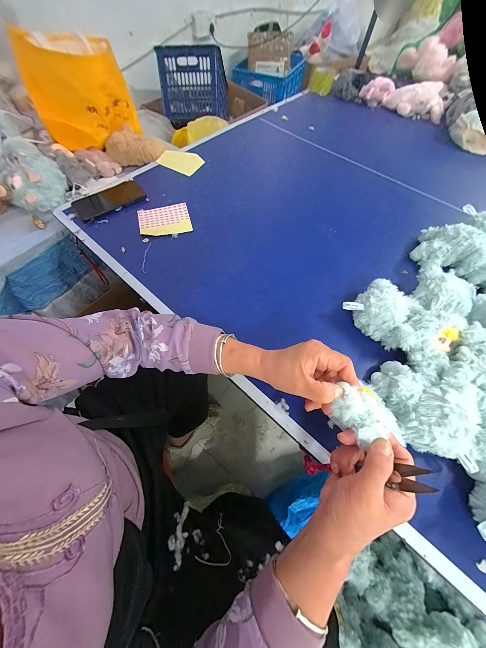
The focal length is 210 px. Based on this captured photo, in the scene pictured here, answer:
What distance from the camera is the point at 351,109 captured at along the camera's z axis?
2.810 feet

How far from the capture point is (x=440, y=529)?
0.284 m

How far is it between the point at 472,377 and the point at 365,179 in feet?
1.928

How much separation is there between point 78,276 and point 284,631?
785 millimetres

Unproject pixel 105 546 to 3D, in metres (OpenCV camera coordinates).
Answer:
(-0.160, 0.258, 0.248)

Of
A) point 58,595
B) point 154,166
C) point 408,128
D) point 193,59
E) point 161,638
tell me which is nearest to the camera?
point 58,595

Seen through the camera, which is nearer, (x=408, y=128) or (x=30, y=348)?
(x=30, y=348)

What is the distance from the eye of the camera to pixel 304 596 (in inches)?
8.54

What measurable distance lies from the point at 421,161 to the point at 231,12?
1935mm

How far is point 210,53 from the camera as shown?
1.055 meters

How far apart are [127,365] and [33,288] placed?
17.46 inches

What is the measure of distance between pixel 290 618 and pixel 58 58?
91.4 centimetres

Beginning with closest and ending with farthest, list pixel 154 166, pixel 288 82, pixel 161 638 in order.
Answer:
pixel 161 638 < pixel 154 166 < pixel 288 82

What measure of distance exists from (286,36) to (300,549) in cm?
243.0

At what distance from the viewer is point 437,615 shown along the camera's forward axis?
491 millimetres

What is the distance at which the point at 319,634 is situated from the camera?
0.211 meters

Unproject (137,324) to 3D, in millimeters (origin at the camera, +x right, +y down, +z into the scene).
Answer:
(-159, 1, 322)

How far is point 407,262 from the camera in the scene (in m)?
0.489

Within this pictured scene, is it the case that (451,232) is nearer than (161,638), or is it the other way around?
(161,638)

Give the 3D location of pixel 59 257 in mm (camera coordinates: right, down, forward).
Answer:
(-469, -170, 545)

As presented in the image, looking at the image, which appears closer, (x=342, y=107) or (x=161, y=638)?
(x=161, y=638)

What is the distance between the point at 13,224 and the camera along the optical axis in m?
0.517

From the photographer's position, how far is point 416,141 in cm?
76.7
